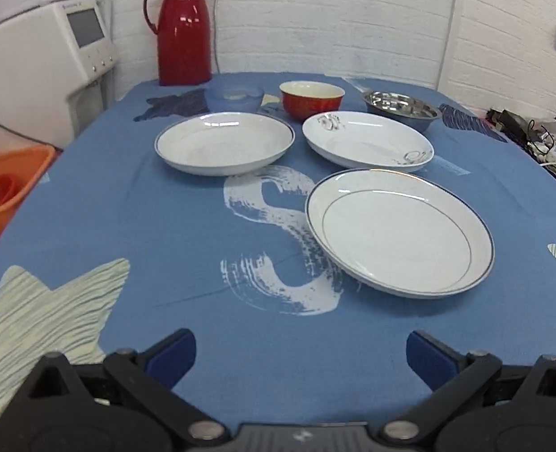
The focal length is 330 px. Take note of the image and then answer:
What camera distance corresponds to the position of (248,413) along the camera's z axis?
17.7cm

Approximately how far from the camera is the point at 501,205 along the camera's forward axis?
1.230ft

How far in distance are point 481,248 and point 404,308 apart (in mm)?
103

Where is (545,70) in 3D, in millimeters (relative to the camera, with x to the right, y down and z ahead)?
(982, -623, 855)

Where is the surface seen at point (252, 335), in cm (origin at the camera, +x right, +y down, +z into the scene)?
(-1.8, 7.6, 22.4)

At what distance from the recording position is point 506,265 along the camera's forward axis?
0.28 metres

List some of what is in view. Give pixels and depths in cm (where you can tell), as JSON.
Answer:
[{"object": "shiny steel bowl", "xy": [401, 109]}, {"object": "blue star-printed tablecloth", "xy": [188, 241], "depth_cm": 29.9}, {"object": "pale blue translucent bowl", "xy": [234, 96]}, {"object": "tall red thermos jug", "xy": [182, 28], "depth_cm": 67.6}, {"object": "orange plastic basin", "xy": [0, 189]}]

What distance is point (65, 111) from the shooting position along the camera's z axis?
631 millimetres

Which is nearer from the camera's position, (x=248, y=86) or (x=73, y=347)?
(x=73, y=347)

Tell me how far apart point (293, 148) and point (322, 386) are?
1.106ft

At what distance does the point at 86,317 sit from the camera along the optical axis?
22.4 cm

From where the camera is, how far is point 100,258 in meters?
0.28

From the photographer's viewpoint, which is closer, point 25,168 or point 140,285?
point 140,285

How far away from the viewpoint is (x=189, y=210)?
33.7 cm

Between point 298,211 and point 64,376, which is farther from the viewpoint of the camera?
point 298,211

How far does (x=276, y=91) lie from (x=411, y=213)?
492mm

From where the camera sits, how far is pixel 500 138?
23.79 inches

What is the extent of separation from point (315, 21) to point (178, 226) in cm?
76.0
